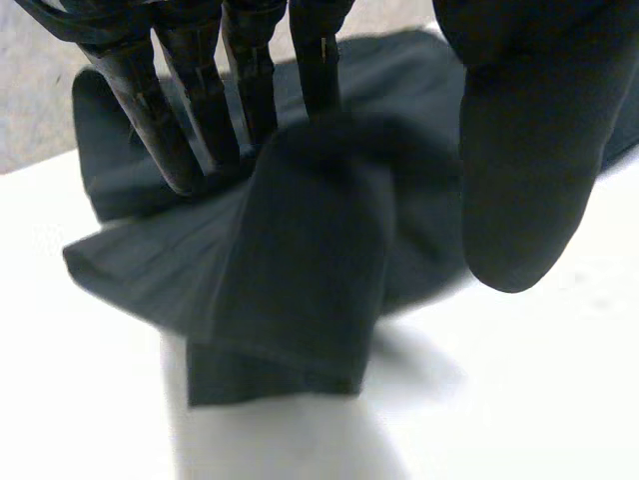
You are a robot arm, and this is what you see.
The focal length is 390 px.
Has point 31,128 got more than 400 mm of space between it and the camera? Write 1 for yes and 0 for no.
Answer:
1
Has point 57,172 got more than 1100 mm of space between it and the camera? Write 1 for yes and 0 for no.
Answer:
0
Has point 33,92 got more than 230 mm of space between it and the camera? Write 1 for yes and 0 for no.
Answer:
1
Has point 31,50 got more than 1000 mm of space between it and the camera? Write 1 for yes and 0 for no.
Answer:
0
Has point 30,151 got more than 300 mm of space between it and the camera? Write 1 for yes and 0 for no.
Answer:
1
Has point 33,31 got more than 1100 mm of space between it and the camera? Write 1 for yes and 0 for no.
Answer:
0
